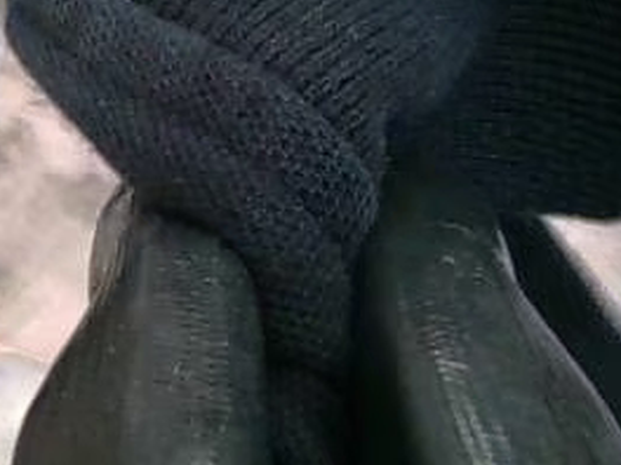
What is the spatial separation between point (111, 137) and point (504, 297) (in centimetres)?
3.3

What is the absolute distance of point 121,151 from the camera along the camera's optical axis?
0.075m

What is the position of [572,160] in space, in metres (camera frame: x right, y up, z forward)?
(0.026, 0.007, 0.096)

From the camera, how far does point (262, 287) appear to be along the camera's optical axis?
0.069 meters

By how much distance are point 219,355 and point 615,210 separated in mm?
54

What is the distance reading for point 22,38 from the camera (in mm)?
83

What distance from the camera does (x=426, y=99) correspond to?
0.085 meters

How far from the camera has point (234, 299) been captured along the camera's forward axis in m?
0.066

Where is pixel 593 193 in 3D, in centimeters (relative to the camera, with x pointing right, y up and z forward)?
(2.8, 0.4, 9.8)

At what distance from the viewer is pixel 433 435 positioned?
6.0cm

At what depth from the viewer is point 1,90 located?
46.68 inches

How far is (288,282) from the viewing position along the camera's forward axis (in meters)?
0.070

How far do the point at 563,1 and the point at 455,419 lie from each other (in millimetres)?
43

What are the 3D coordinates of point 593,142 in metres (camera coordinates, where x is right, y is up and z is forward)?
(0.027, 0.009, 0.094)

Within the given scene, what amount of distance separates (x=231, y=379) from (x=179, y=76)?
0.082 feet

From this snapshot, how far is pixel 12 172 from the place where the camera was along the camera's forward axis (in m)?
1.089
